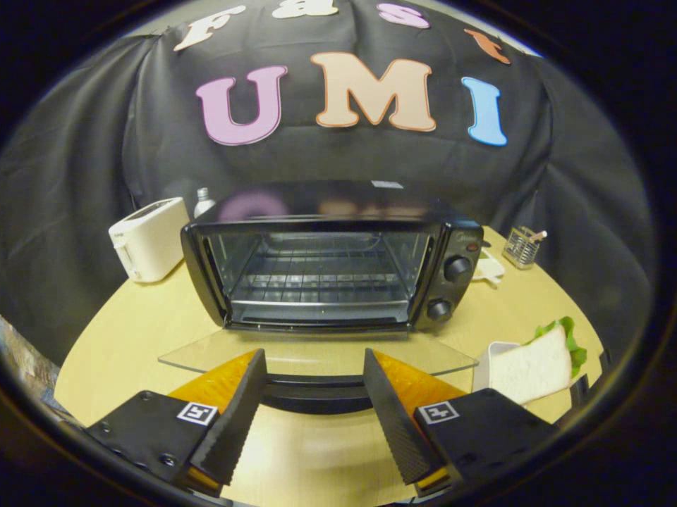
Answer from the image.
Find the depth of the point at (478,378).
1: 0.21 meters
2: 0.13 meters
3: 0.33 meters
1
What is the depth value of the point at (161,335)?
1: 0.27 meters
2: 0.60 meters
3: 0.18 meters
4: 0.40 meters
1
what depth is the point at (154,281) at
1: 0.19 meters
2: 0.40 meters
2
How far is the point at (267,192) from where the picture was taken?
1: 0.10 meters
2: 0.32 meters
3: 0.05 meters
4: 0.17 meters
2
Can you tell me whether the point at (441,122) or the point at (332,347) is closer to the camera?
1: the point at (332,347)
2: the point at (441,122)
1
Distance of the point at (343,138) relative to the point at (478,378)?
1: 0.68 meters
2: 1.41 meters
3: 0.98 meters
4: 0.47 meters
1
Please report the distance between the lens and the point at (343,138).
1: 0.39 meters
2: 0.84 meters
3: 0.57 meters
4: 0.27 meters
3
